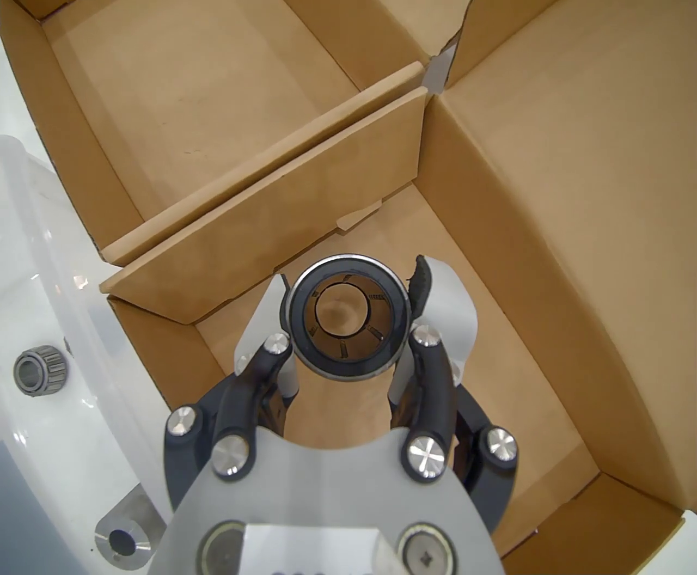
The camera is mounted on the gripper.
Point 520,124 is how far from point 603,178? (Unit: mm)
47 millimetres
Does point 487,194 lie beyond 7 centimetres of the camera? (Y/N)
Y
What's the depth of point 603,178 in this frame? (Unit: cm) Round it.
12 centimetres
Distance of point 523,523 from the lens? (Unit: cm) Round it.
19 centimetres
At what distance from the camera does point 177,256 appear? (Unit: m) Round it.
0.14 metres
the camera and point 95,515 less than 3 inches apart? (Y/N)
N
